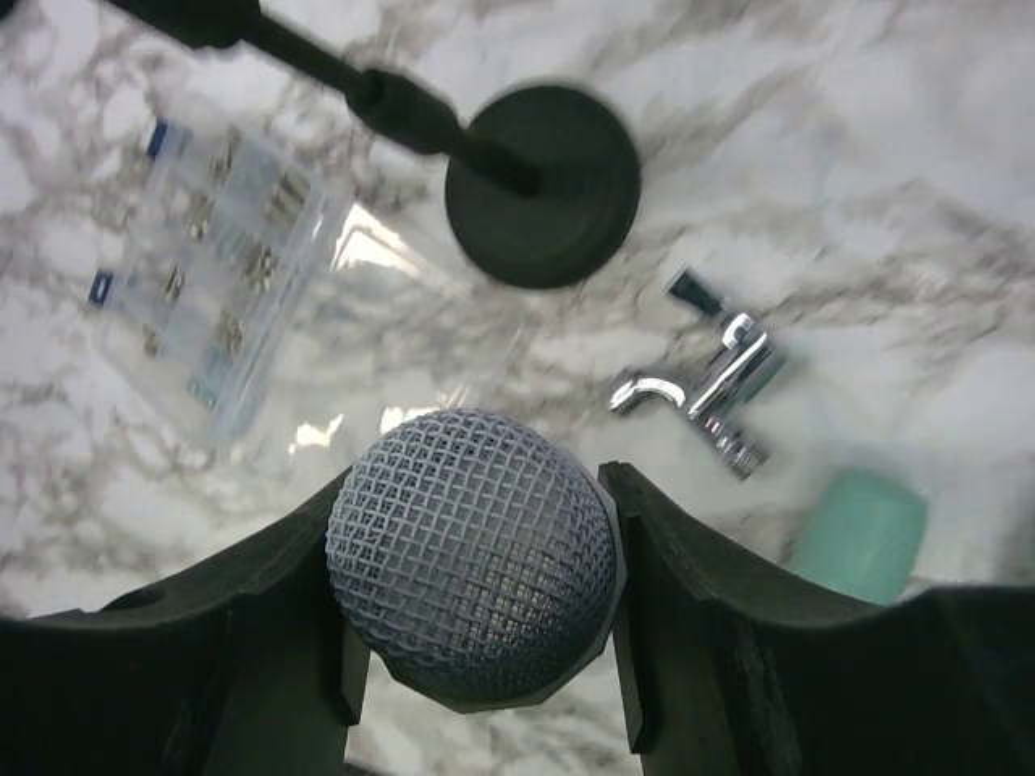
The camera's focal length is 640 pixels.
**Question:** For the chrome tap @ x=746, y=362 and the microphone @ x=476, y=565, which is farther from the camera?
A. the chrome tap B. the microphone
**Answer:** A.

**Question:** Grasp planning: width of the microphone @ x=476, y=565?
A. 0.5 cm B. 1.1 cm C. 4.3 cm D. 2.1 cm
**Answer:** C.

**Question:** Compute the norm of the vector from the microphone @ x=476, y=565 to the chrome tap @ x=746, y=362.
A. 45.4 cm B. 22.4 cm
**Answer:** B.

